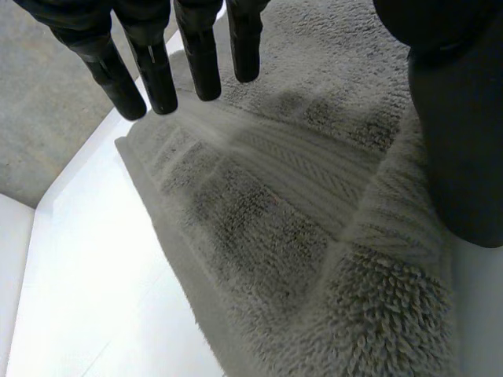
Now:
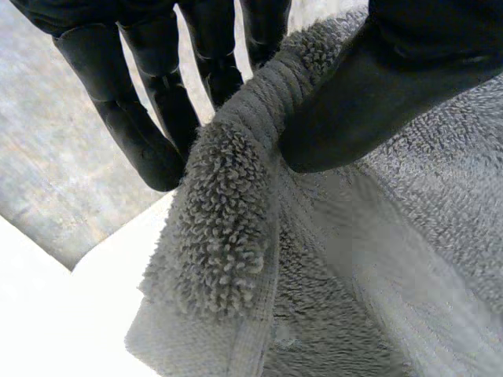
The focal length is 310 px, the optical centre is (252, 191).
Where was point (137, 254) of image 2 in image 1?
[84, 164]
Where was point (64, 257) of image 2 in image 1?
[25, 197]
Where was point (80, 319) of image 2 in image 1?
[42, 231]
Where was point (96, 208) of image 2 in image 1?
[39, 141]
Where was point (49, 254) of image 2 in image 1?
[6, 196]
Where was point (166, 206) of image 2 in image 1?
[108, 120]
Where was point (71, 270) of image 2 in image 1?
[34, 208]
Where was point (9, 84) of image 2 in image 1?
out of view
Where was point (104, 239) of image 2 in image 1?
[58, 175]
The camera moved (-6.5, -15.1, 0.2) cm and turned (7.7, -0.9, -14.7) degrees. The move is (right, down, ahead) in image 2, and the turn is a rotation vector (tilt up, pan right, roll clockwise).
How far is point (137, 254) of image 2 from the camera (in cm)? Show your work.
Match in image 1: (84, 164)
Lens distortion: small
With the camera's turn undone = (84, 164) rotated by (-7.7, 0.9, 14.7) degrees = (99, 165)
Disparity in y = 165 - 254 = -89 px
Pixels from centre = 165 - 191 = -26 px
Depth = (focal length * move down - pixels from centre * move ahead) / disparity = (310 * (-15.1) - (-26) * 0.2) / (-89) = (-4681 - (-5.2)) / (-89) = -4675.8 / (-89) = 52.5 cm
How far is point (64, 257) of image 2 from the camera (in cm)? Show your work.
Match in image 1: (25, 197)
Lens distortion: small
With the camera's turn undone = (25, 197) rotated by (-7.7, 0.9, 14.7) degrees = (33, 181)
Disparity in y = 181 - 257 = -76 px
Pixels from centre = 181 - 191 = -10 px
Depth = (focal length * move down - pixels from centre * move ahead) / disparity = (310 * (-15.1) - (-10) * 0.2) / (-76) = (-4681 - (-2)) / (-76) = -4679 / (-76) = 61.6 cm
